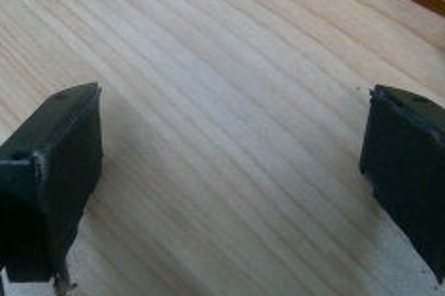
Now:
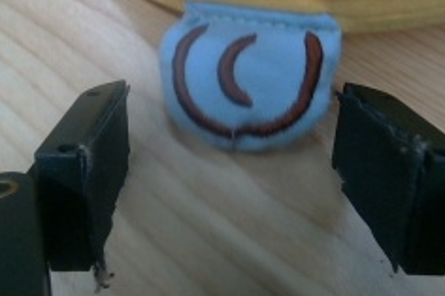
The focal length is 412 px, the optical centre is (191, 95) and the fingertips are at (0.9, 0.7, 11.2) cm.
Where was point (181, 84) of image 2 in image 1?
out of view
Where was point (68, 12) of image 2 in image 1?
[341, 5]
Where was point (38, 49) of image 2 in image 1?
[321, 37]
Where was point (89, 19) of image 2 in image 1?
[363, 14]
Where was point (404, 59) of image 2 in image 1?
out of view
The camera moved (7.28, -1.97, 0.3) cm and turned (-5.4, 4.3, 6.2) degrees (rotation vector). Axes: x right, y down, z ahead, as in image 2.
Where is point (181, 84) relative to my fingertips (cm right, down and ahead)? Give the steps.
In image 1: out of view, so can't triangulate
Depth ≈ 10.3 cm
Right of the camera = (x − centre x) × depth ÷ focal length = (181 − 191) × 10.3 ÷ 412 = -0.2 cm
Down from the camera = (y − centre y) × depth ÷ focal length = (84 − 95) × 10.3 ÷ 412 = -0.3 cm
Offset = (right, down, depth) − fingertips = (-0.2, -0.3, 10.3) − (0.9, 0.7, 11.2) = (-1.1, -1.0, -0.9) cm
If I closed now, would that point be between the fingertips? maybe
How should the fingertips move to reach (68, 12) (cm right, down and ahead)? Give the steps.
In image 1: (341, 5)
Lens distortion: small
With the camera's turn undone = (341, 5) rotated by (5.4, -4.3, -6.2) degrees = (298, -48)
Shift in x = 298 − 68 = 230 px
Pixels from centre = 298 − 191 = 107 px
Depth = (focal length × move right − pixels from centre × move ahead) ÷ shift = (412 × 7.28 − 107 × 0.3) ÷ 230 = (2999.36 − 32.1) ÷ 230 = 2967.26 ÷ 230 = 12.9 cm
Right of the camera = (x − centre x) × depth ÷ focal length = (68 − 191) × 12.9 ÷ 412 = -3.9 cm
Down from the camera = (y − centre y) × depth ÷ focal length = (12 − 95) × 12.9 ÷ 412 = -2.6 cm
Offset = (right, down, depth) − fingertips = (-3.9, -2.6, 12.9) − (0.9, 0.7, 11.2) = (-4.8, -3.3, 1.7) cm
If I closed now, would that point be between the fingertips? no
